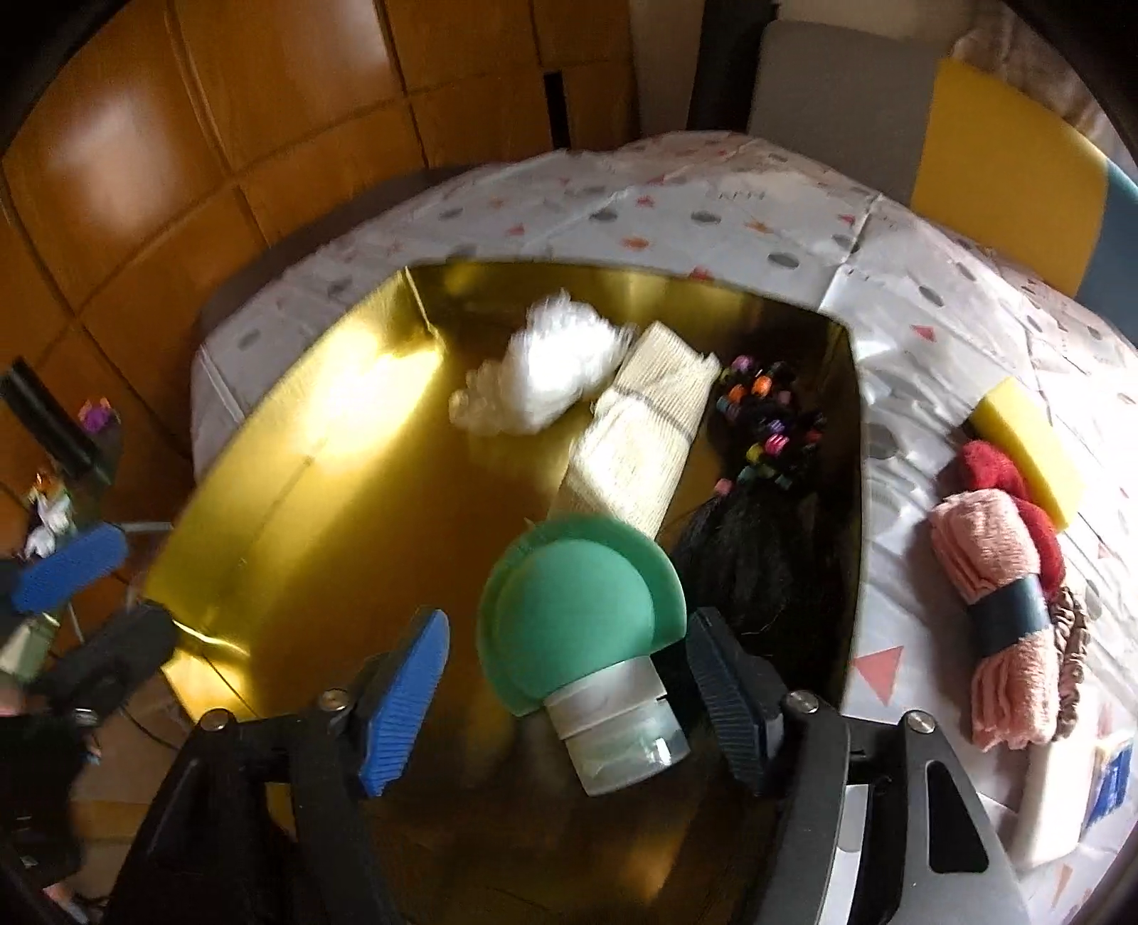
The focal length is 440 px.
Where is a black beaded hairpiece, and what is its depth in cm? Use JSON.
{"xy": [762, 527], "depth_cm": 14.0}
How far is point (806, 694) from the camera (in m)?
0.071
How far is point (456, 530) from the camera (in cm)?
19.5
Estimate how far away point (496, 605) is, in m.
0.146
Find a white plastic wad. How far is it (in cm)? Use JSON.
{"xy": [541, 378], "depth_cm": 17.9}
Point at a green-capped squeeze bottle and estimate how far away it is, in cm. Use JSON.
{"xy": [577, 612], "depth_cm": 12.7}
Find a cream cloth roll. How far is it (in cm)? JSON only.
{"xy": [641, 442], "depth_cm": 16.5}
